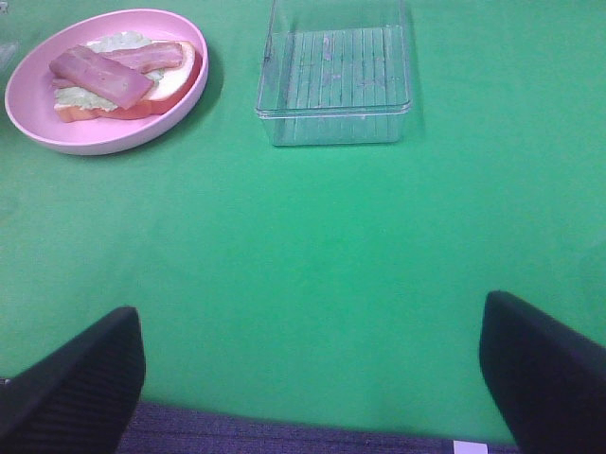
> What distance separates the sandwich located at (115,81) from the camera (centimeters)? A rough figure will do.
47
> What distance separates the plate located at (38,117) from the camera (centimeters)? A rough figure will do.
48
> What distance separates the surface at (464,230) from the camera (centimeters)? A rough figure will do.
37
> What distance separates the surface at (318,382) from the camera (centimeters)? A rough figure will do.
32
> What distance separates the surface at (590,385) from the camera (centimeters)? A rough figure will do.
8
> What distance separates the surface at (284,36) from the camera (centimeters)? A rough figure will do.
53
